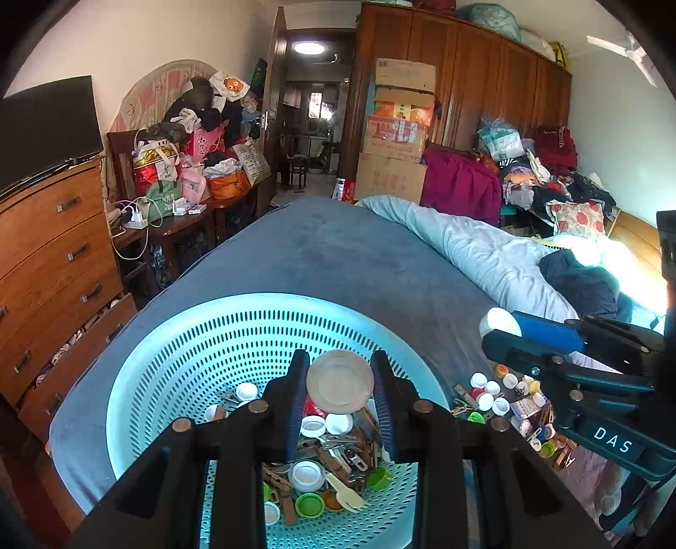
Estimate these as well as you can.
Weighing the light blue perforated basket @ column 169, row 371 against point column 518, row 338 for camera distance, the nearer is point column 518, row 338.
Of the round tan lid @ column 340, row 382 and point column 295, row 493, the one nearer the lens is the round tan lid @ column 340, row 382.
Point column 208, row 203 lies at roughly 1313 mm from the camera.
Relative to the camera, point column 294, row 102 is deeper than point column 485, row 241 by 2700 mm.
Between point column 244, row 188 and point column 372, row 345, the one closer to the camera is point column 372, row 345.
